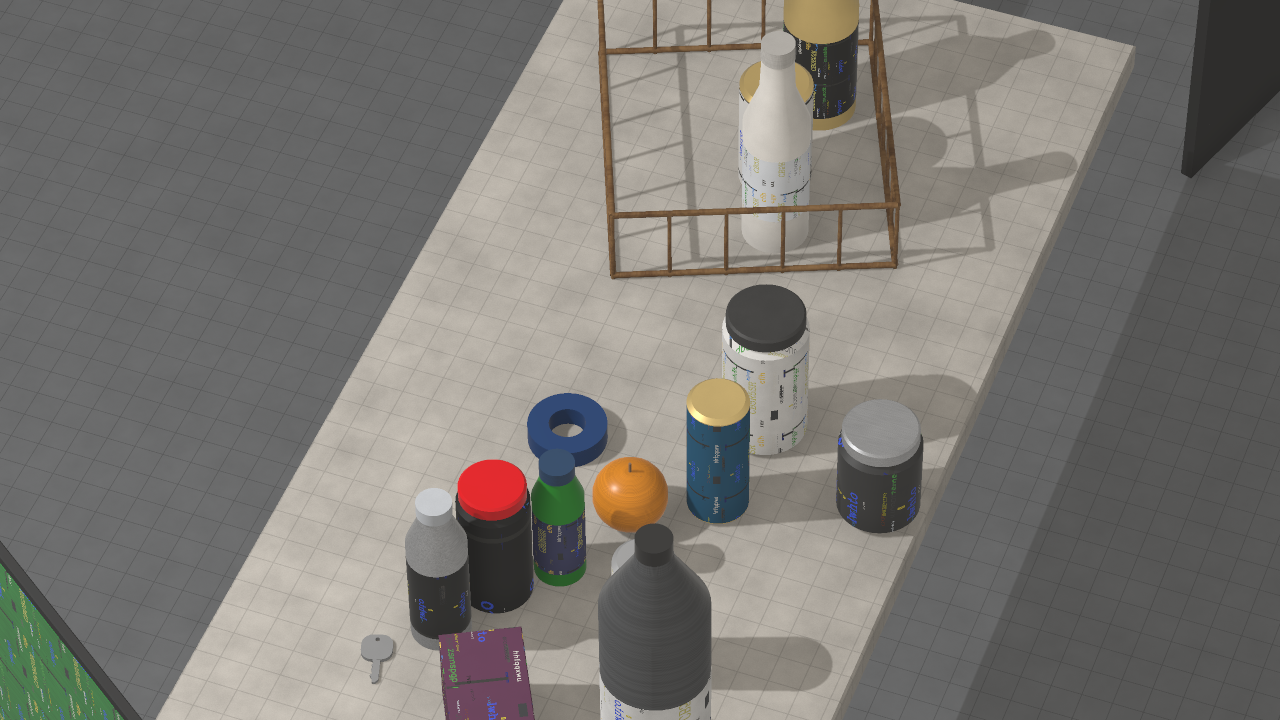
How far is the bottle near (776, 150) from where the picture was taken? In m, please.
4.19 m
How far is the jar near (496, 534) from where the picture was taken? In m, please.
3.93 m
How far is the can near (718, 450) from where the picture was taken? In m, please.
4.00 m
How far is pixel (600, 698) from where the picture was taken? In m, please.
3.79 m
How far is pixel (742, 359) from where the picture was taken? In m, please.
4.04 m
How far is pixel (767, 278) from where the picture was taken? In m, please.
4.26 m
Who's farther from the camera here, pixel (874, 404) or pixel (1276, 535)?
pixel (1276, 535)
